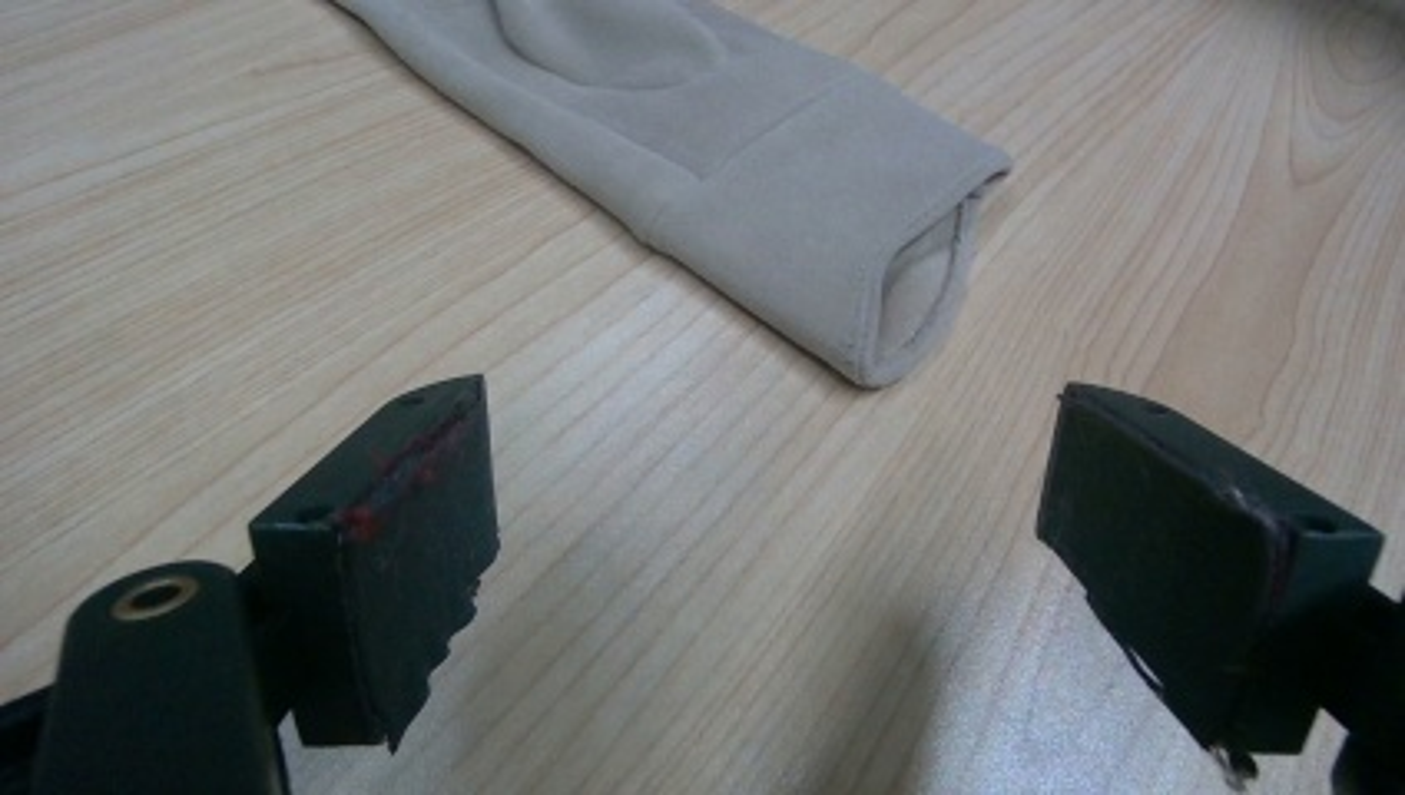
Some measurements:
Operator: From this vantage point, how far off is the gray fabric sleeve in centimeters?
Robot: About 17.2 centimetres.
